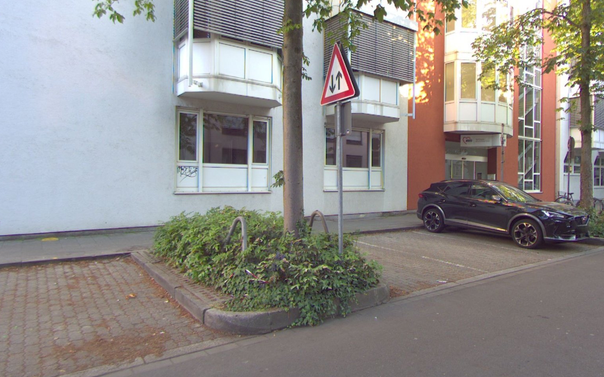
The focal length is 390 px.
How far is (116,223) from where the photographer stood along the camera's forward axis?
30.3ft

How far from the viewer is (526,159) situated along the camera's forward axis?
21.5 meters

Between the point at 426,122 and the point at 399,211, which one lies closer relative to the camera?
the point at 399,211

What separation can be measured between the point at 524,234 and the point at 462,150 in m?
12.1

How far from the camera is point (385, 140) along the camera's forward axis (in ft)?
46.3

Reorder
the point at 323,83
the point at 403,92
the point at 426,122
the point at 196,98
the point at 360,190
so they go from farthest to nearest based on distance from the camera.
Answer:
the point at 426,122 > the point at 403,92 > the point at 360,190 > the point at 196,98 > the point at 323,83

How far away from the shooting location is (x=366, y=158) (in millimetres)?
13655

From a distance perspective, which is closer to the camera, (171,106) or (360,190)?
(171,106)

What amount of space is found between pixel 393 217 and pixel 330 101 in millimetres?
8437

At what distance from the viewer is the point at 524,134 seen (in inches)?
813

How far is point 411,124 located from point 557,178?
12.9 meters

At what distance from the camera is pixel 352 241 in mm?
8999

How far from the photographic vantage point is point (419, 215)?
37.9ft

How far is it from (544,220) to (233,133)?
33.1 ft

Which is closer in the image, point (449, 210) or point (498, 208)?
point (498, 208)

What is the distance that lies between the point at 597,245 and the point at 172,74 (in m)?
11.1

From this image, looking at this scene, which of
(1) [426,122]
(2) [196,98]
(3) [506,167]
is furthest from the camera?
(3) [506,167]

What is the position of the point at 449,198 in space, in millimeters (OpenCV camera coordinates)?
(4067, 272, 10548)

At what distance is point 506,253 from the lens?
793 cm

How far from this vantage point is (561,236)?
868 cm

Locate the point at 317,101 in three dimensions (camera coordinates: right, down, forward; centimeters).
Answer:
(22, -116, 535)

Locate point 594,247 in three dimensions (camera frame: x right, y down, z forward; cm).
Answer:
(675, 132, 869)

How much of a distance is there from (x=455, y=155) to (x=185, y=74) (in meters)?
13.3
